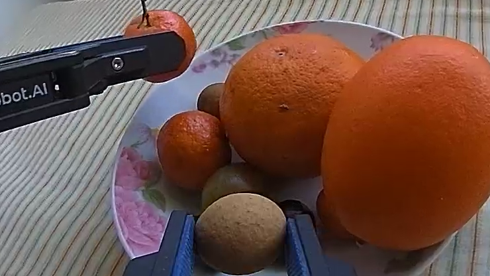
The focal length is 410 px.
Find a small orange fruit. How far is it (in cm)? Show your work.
Position in the image: (193, 147)
Edge pixels: (167, 121), (215, 172)
Span in the image = √((215 - 167)² + (172 - 121)²) = 70 px
Real span ≈ 3.3 cm
Depth = focal length × real span / span in the image = 410 × 3.3 / 70 = 19.3 cm
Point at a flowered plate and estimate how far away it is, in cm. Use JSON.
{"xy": [142, 198], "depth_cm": 19.2}
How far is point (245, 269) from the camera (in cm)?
10.8
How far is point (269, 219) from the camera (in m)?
0.111
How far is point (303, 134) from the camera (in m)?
0.159
